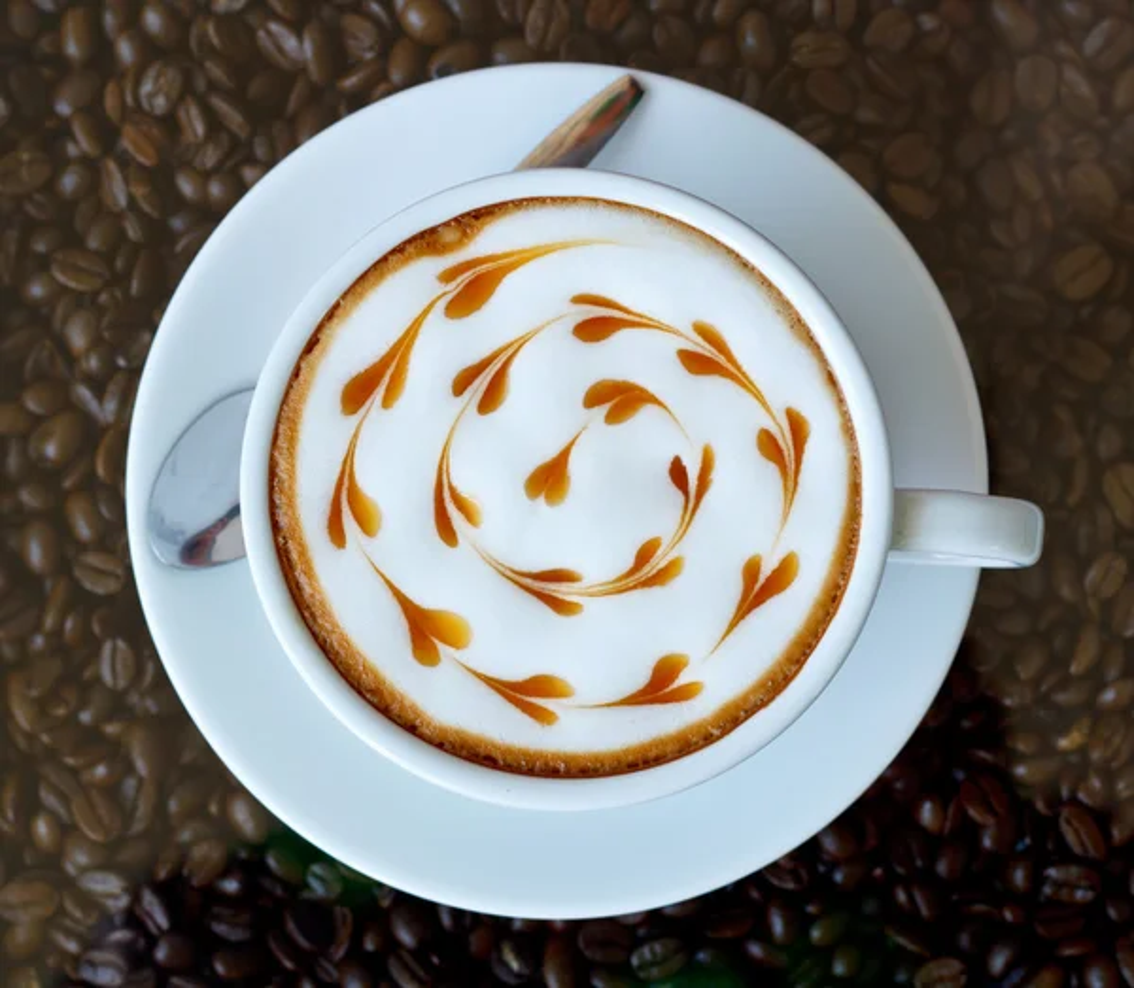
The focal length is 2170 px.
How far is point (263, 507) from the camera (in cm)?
35.8
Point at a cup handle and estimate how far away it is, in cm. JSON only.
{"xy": [966, 529], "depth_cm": 35.1}
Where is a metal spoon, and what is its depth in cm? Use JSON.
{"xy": [220, 427], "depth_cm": 39.4}
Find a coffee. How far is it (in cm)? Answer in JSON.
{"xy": [566, 488], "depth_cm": 36.0}
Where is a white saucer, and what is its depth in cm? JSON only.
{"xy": [331, 754], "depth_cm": 39.9}
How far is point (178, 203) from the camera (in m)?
0.45
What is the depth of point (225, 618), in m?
0.40
